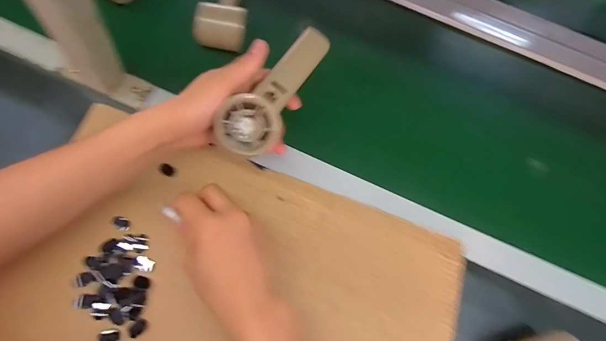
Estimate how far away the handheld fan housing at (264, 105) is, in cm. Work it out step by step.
Edge pixels: (216, 144), (329, 42)
Physical span ≈ 15.4 cm
Span in the image = √((329 - 216)² + (144 - 42)²) = 152 px
Focal length ≈ 340 px
Distance = focal length × physical span / span in the image = 340 × 15.4 / 152 = 34.4 cm
